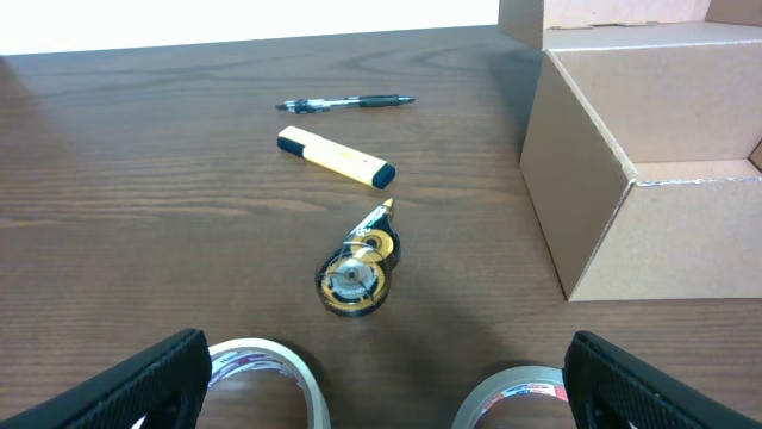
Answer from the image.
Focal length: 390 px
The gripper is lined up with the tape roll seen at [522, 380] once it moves 7.3 cm to the right and 9.4 cm down.
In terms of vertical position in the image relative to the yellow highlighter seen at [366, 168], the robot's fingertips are further down.
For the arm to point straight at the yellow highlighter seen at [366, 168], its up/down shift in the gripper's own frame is 3.3 cm down.
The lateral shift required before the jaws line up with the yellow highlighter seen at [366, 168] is 1.5 cm to the left.
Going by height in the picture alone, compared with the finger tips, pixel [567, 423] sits lower.
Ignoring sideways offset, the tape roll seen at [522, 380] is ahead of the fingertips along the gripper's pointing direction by 7.2 cm.
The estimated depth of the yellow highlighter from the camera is 31.6 cm.
